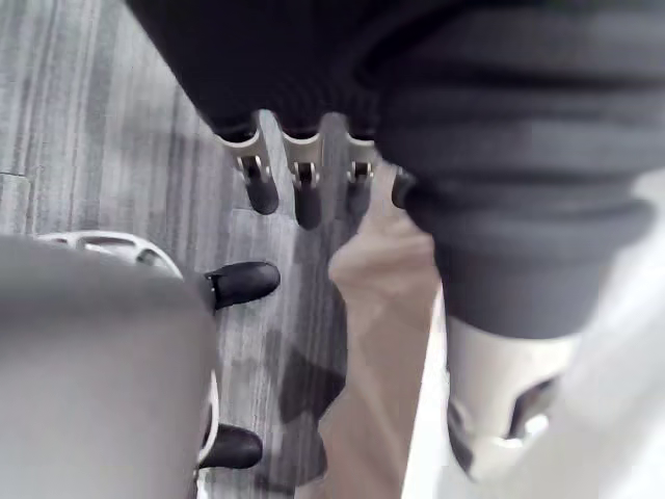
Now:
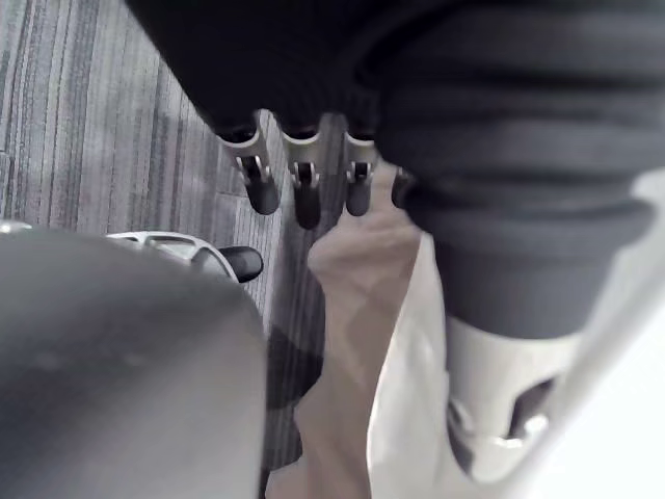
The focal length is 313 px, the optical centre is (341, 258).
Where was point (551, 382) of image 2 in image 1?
on the gripper
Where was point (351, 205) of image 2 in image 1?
on the gripper
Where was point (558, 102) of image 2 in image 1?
on the gripper
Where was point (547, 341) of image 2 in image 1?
on the gripper
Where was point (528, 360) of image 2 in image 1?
on the gripper
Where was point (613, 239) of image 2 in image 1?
on the gripper
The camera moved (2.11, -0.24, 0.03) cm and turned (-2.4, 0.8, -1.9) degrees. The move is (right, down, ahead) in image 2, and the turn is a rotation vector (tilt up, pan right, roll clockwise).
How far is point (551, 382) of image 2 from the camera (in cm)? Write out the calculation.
In image 1: it moves with the camera, so can't triangulate
Estimated depth ≈ 7.0 cm
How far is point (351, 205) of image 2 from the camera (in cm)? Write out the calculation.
In image 1: it moves with the camera, so can't triangulate
Estimated depth ≈ 17.6 cm
